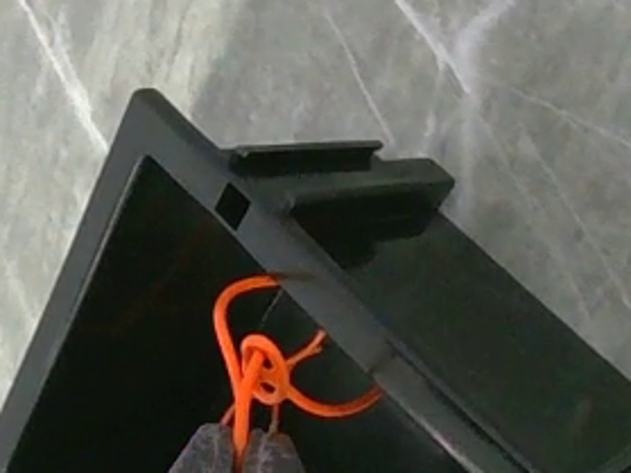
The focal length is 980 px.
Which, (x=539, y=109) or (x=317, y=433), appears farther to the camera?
(x=317, y=433)

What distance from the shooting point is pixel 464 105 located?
24.6 cm

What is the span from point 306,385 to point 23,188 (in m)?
0.14

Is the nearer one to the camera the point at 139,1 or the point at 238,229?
the point at 238,229

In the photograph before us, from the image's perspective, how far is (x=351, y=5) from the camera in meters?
0.26

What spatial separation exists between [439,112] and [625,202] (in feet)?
0.17

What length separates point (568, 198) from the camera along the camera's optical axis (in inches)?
9.11

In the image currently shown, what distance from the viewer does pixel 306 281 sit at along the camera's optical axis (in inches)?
7.02

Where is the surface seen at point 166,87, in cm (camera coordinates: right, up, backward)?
(-4.7, 4.6, -31.0)

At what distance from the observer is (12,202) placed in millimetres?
365

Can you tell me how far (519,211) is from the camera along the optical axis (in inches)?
9.44

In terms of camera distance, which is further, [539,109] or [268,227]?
[539,109]

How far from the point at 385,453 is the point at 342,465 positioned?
0.051ft

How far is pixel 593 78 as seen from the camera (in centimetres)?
22.6

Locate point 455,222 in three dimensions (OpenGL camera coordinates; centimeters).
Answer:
(3.5, 0.3, -25.1)

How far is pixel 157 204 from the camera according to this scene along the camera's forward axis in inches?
8.51

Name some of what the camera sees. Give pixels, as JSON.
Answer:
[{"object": "red-orange cable", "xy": [272, 365]}]

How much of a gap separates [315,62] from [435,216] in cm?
5.8
